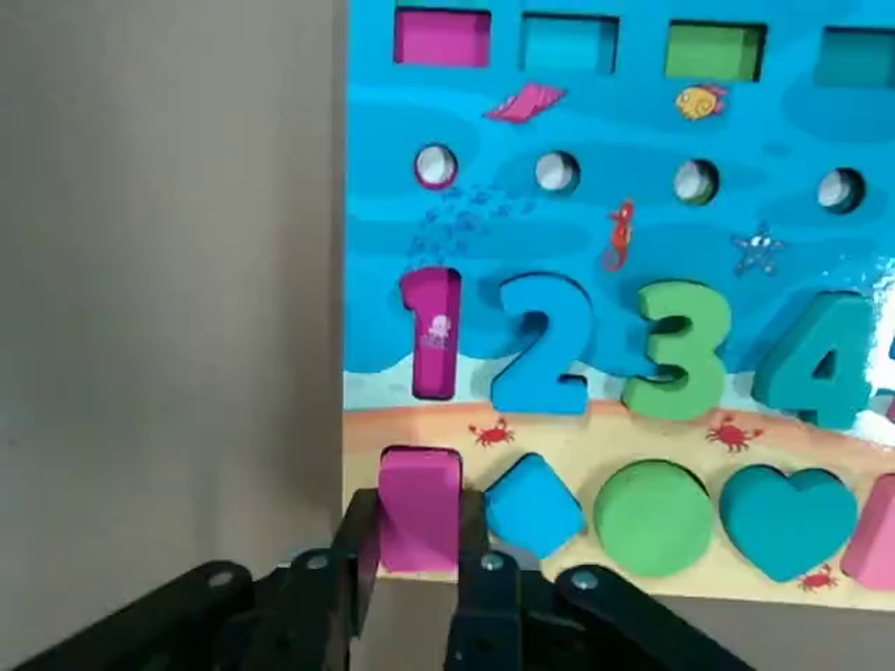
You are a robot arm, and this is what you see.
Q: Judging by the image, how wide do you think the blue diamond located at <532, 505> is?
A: Approximately 0.027 metres.
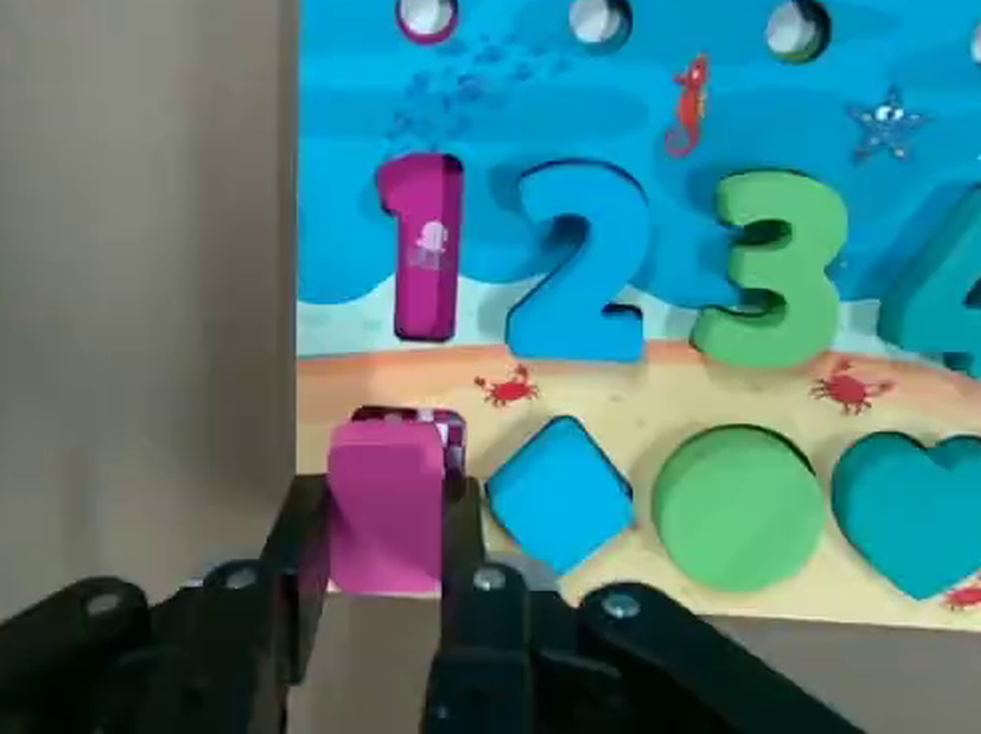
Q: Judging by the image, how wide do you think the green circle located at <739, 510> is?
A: Approximately 0.038 metres.
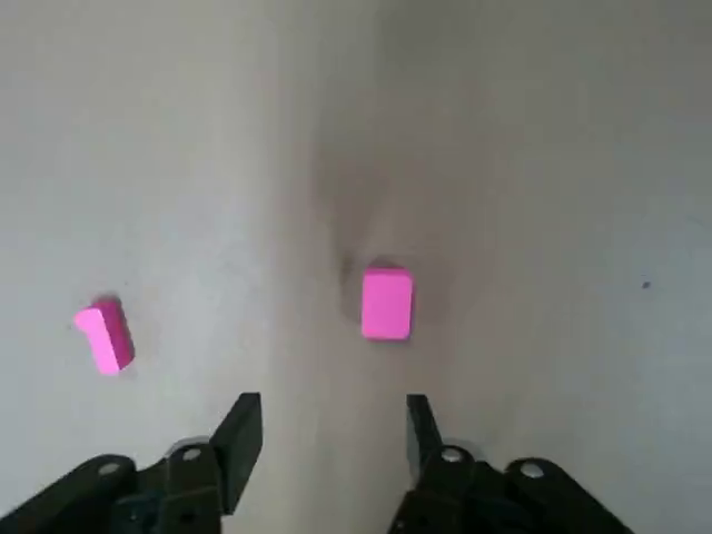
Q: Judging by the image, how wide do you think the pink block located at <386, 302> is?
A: Approximately 0.024 metres.
